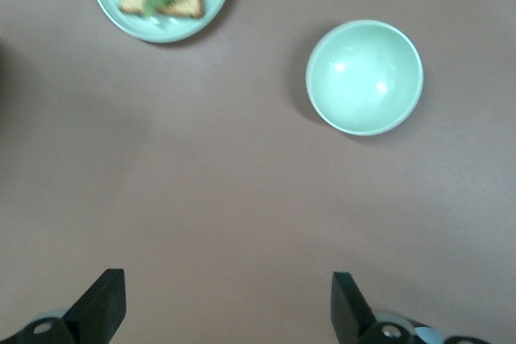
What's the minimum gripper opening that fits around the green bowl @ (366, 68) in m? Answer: 0.134
